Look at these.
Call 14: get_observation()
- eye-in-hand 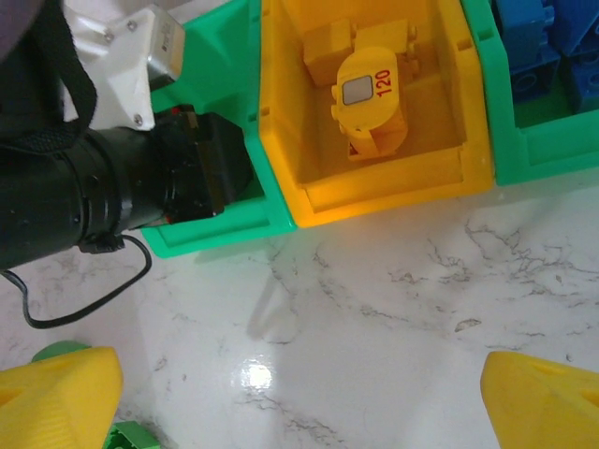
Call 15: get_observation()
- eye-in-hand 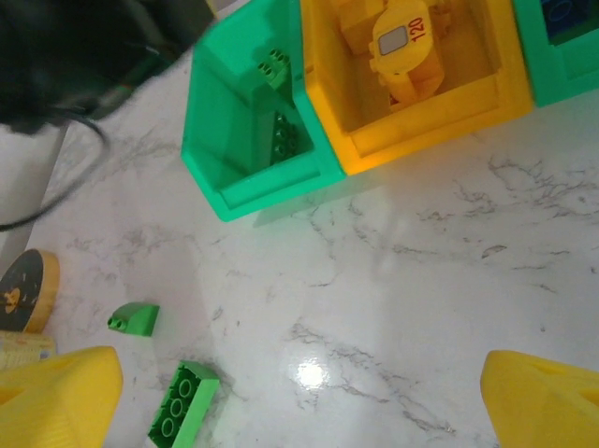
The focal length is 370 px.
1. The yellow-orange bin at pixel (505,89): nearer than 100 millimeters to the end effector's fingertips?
no
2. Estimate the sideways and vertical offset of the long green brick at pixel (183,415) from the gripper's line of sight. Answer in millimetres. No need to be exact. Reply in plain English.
To line the gripper up with the long green brick at pixel (183,415), it should move 92 millimeters left and 182 millimeters down.
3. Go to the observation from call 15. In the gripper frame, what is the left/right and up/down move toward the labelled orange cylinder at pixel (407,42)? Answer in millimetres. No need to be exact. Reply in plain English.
Centering the claw on the labelled orange cylinder at pixel (407,42) means moving it 67 millimeters right and 82 millimeters up.
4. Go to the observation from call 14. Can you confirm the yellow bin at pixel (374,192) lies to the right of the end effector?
yes
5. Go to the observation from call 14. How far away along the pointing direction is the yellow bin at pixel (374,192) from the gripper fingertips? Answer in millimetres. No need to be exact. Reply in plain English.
The axial distance from the jaws to the yellow bin at pixel (374,192) is 142 millimeters.
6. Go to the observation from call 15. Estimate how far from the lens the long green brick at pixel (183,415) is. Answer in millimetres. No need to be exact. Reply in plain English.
In camera coordinates, the long green brick at pixel (183,415) has a depth of 285 millimeters.
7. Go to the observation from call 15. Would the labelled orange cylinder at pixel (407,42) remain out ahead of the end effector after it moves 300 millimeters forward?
no
